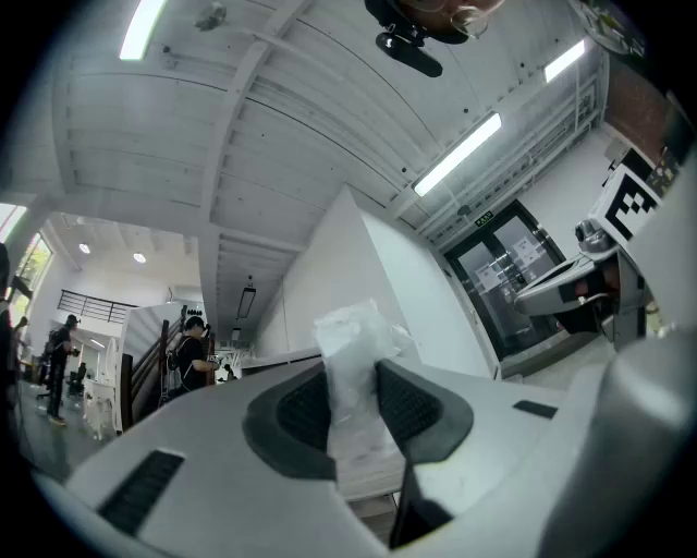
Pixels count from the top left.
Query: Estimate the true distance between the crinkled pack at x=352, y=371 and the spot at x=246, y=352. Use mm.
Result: 6080mm
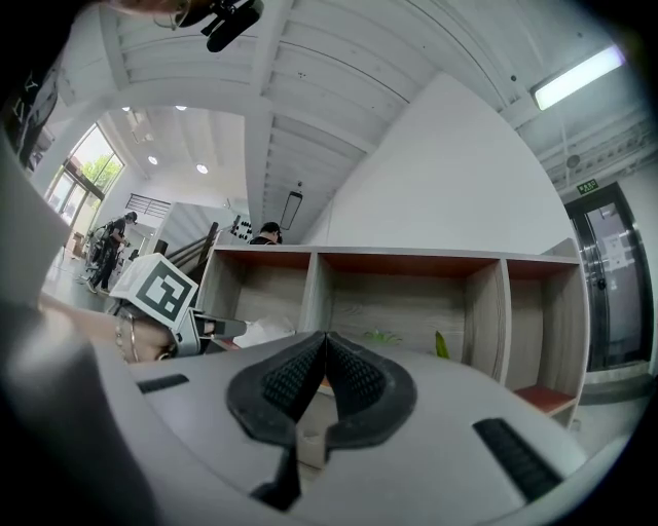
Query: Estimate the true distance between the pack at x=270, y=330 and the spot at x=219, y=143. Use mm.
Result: 4194mm
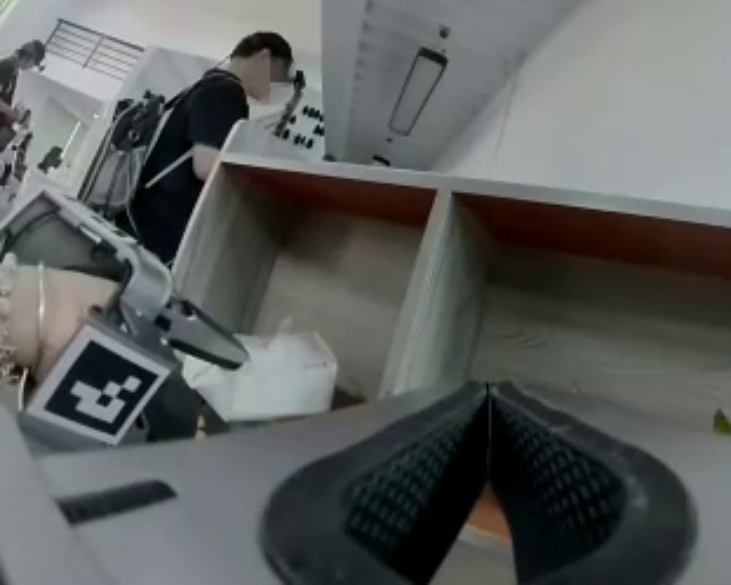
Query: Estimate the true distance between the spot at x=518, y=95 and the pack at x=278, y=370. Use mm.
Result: 2023mm
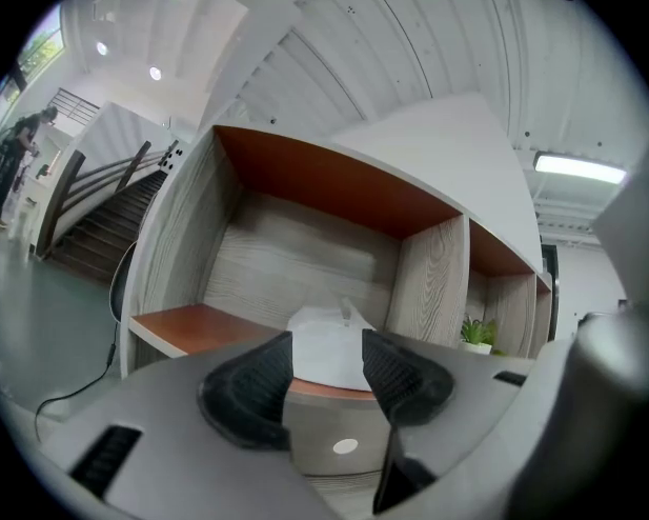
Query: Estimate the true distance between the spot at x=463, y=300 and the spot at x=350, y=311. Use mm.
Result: 157mm
